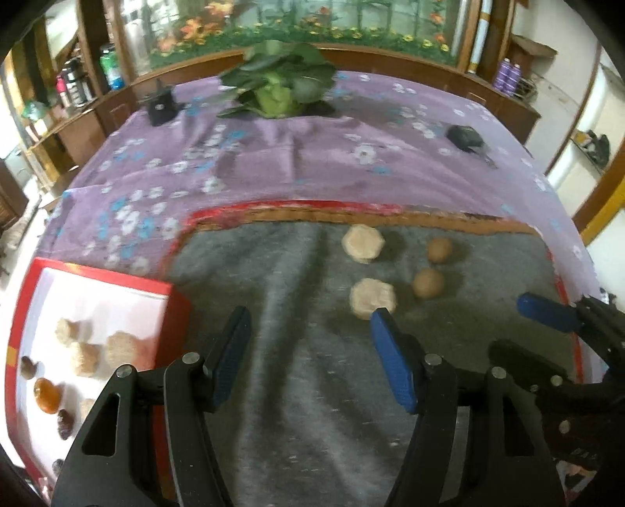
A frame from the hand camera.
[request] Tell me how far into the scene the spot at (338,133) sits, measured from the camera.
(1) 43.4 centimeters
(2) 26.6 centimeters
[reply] 2
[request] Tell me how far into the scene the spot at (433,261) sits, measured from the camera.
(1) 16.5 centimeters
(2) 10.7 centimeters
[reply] 1
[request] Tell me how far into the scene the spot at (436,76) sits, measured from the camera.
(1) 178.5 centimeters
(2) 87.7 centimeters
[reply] 2
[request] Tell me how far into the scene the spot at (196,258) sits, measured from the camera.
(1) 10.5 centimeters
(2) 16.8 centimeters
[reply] 2
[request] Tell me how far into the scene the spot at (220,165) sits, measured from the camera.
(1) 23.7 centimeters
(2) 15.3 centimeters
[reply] 1
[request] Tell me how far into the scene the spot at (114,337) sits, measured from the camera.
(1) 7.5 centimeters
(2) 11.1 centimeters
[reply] 2
